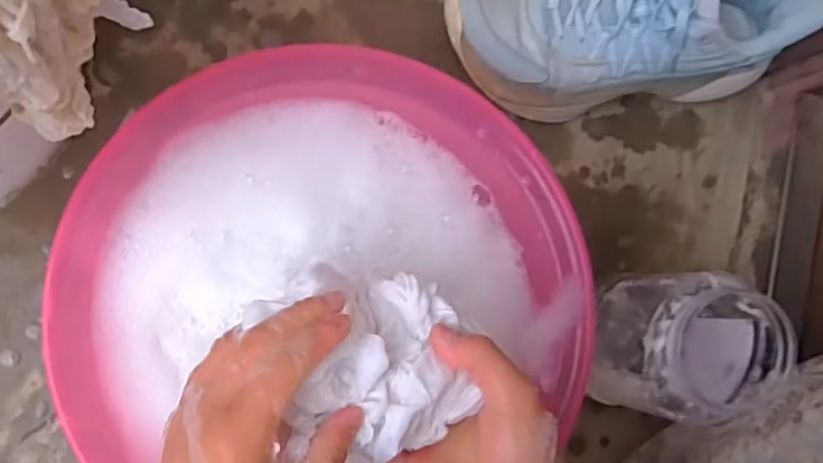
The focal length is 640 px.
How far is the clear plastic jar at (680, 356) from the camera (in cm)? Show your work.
Opposite edges: (595, 347), (797, 347)
Physical size ≈ 15.3 cm
Apparent size = 797 − 595 = 202 px
Depth = focal length × physical size / apparent size = 640 × 15.3 / 202 = 48.5 cm
